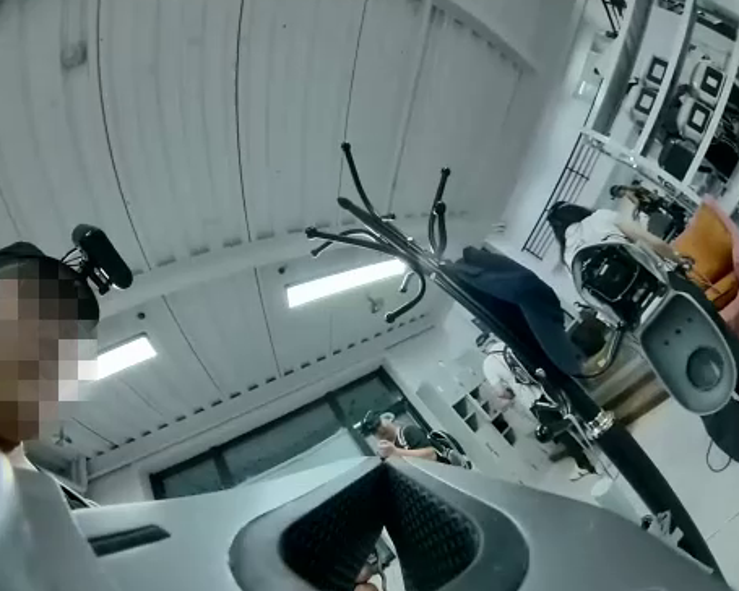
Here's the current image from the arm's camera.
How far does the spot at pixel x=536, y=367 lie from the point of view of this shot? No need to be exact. Approximately 12 inches.
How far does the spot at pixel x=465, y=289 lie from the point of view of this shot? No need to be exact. Approximately 16 inches.
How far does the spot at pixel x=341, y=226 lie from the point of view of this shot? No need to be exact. Approximately 83 inches.
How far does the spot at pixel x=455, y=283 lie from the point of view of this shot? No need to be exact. Approximately 16 inches.
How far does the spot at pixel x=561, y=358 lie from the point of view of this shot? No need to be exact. Approximately 11 inches.
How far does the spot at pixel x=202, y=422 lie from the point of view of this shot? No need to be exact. Approximately 91 inches.
